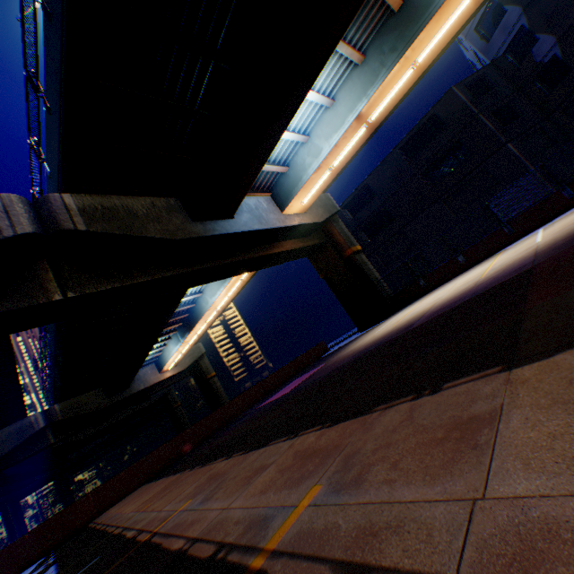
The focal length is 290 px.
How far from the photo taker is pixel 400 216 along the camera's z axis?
2652 cm

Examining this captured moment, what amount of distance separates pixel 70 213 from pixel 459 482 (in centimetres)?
1099

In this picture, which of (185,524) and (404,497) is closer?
(404,497)

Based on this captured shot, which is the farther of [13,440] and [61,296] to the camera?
[13,440]

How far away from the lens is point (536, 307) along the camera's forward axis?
10.9 ft

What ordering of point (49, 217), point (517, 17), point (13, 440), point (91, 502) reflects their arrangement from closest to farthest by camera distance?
point (49, 217) < point (91, 502) < point (517, 17) < point (13, 440)

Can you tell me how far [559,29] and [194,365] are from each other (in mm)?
42982

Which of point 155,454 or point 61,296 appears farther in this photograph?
point 155,454

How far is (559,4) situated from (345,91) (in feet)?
59.0

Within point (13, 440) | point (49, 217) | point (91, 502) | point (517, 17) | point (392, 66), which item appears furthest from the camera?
point (13, 440)

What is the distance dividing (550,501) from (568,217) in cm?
1224

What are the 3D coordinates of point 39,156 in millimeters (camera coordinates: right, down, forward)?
(-8865, -4682, 10297)

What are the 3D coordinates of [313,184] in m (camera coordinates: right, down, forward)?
(1.33, -5.17, 14.46)

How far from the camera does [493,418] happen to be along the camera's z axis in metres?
1.87

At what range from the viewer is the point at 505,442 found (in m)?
1.60

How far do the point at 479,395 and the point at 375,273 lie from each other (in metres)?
17.3

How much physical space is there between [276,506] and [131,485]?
42.6 ft

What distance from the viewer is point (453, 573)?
1110 mm

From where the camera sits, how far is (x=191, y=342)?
27.9 meters

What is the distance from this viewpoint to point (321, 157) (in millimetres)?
13031

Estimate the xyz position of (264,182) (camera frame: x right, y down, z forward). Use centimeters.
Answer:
(-116, -532, 1462)

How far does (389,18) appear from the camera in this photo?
33.0 feet

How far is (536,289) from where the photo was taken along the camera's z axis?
4000mm
